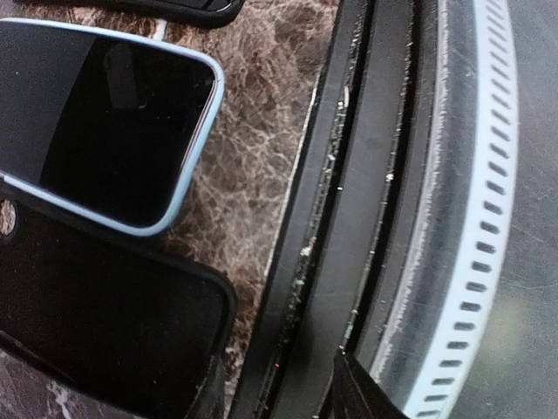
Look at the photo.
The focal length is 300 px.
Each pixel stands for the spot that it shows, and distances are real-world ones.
Query: Judging from the image, how far is the spot at pixel column 455, row 144 from the spot at pixel column 504, row 366?
Result: 14.4cm
Query: Now find how far the spot at pixel column 428, row 262 is from the spot at pixel column 293, row 337.
Result: 7.0cm
Query: Between the spot at pixel column 249, row 45 and the spot at pixel column 73, row 149, how far is it?
Result: 8.6cm
Query: please estimate depth for the spot at pixel column 293, row 337
Result: 12.0cm
Query: Between the spot at pixel column 73, row 149 and the spot at pixel column 455, row 144, what's closest to the camera?
Result: the spot at pixel column 73, row 149
Query: Is the spot at pixel column 504, row 366 more than 7cm from where the picture was taken? Yes or no?
Result: yes
Query: what is distance of the spot at pixel column 428, row 262 to the camera
Result: 12.4cm
Query: Depth of the spot at pixel column 249, row 45 from the viewer?
Result: 11.9cm
